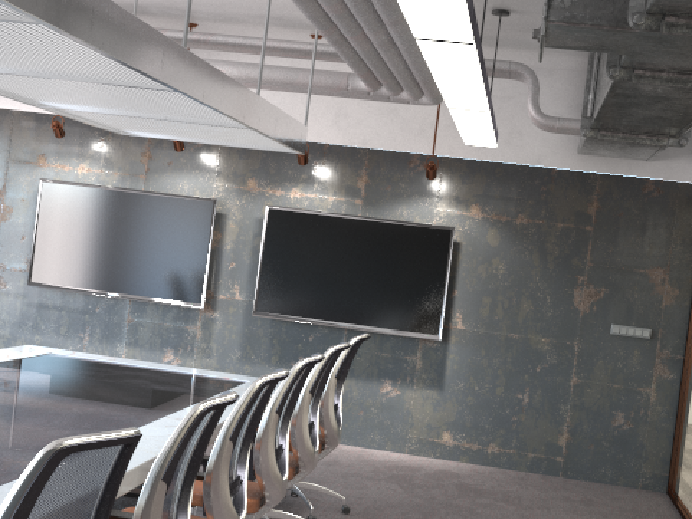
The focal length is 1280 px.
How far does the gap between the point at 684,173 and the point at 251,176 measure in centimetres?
360

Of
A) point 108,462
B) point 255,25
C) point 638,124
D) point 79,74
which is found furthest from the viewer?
point 255,25

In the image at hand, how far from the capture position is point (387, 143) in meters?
10.9

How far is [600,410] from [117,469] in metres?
7.73

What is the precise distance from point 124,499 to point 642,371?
493 centimetres

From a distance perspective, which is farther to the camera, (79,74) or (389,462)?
(389,462)

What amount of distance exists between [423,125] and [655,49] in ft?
17.8

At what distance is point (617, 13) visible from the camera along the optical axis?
5.10 metres

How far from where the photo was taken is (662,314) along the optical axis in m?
10.5

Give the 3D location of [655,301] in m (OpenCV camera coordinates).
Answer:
(2.52, 0.34, 10.55)

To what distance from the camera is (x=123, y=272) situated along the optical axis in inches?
434

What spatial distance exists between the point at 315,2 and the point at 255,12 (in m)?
3.56

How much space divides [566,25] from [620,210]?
18.6 ft

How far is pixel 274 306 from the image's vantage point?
1085cm

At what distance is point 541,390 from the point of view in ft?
35.0

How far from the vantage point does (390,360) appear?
1084 cm

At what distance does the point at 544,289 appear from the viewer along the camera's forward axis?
10.7 meters

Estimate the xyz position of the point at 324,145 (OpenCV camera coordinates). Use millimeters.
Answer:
(-187, -972, 10924)

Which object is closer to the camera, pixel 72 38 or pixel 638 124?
pixel 72 38

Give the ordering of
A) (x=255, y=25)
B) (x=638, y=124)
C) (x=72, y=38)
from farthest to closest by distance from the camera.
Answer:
1. (x=255, y=25)
2. (x=638, y=124)
3. (x=72, y=38)

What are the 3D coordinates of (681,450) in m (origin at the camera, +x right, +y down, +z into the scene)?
(2.64, 1.51, 10.19)

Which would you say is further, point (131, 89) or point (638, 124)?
point (638, 124)

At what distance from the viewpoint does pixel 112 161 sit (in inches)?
440
